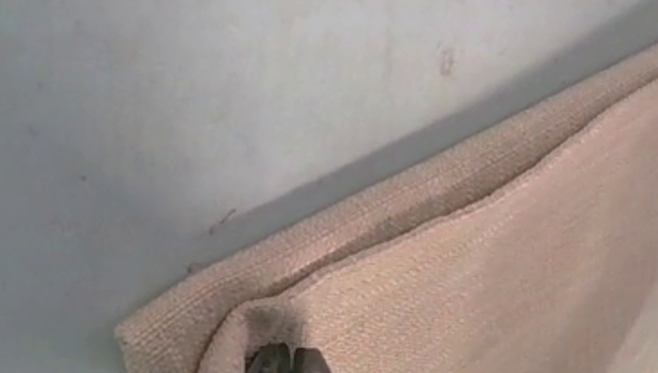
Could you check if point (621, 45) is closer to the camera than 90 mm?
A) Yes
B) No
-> B
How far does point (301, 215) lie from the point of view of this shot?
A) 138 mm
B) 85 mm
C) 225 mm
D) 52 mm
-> A
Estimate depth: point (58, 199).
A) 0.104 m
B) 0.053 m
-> A
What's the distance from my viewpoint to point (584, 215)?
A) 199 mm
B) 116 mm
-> A
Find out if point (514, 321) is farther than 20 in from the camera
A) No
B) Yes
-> A
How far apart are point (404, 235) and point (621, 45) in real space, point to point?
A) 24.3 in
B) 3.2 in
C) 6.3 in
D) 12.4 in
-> B
